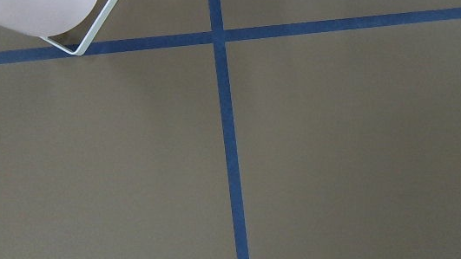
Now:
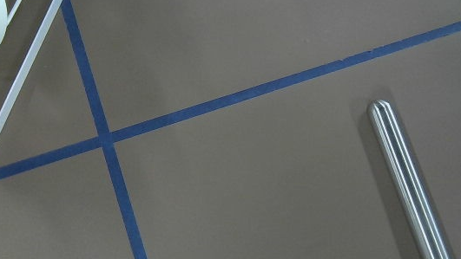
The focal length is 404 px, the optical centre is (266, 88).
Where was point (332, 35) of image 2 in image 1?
out of view
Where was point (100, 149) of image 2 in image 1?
[211, 45]
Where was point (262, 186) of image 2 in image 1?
[368, 122]
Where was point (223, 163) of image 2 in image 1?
[332, 88]
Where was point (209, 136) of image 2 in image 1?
[324, 57]
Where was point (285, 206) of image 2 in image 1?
[386, 148]
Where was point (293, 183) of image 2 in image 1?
[401, 126]
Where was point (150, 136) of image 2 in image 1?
[263, 43]
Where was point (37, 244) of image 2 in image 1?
[134, 127]
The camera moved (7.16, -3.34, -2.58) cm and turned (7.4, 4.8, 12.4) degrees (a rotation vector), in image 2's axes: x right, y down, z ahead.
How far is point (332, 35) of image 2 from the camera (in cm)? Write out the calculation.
Same point in image 1: out of view, so can't triangulate
Estimated depth ≈ 40.9 cm
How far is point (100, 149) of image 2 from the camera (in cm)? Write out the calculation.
Same point in image 1: (211, 45)
Lens distortion: small
Corrected for the turn = (211, 45) rotated by (-7.4, -4.8, -12.4) degrees = (174, 113)
Disparity in x = 174 - 100 = 74 px
Pixels from centre = 174 - 266 = -92 px
Depth = (focal length × move right - pixels from centre × move ahead) / disparity = (404 × 7.16 - (-92) × (-2.58)) / 74 = (2892.64 - 237.36) / 74 = 2655.28 / 74 = 35.9 cm
